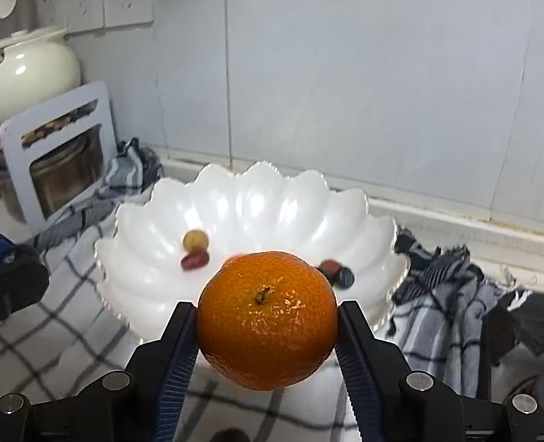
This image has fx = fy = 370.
Depth estimate for the spot at pixel (23, 52), please. Answer in millimeters. A rough figure will do. Tell me briefly.
Answer: Approximately 351 mm.
Let me know the depth of the spot at pixel (397, 142). Answer in millimeters. A rough figure will do. Tell me briefly.
Answer: Maybe 391 mm.
What distance separates the spot at pixel (251, 149) from the camera? Answer in millimeters. A rough figure will do. Tell me briefly.
Answer: Looks like 467 mm.
The spot at pixel (278, 103) vs the spot at pixel (44, 412): is the first one nearer the camera?
Answer: Nope
